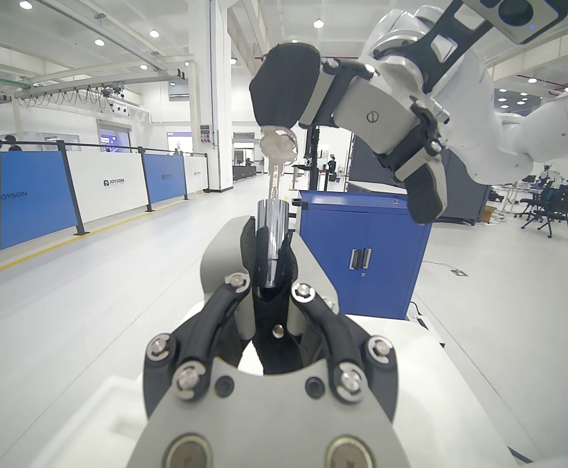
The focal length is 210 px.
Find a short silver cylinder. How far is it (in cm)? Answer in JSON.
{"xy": [271, 212], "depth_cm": 11.9}
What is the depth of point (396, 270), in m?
1.081
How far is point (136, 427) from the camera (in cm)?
26.2
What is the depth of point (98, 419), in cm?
26.1
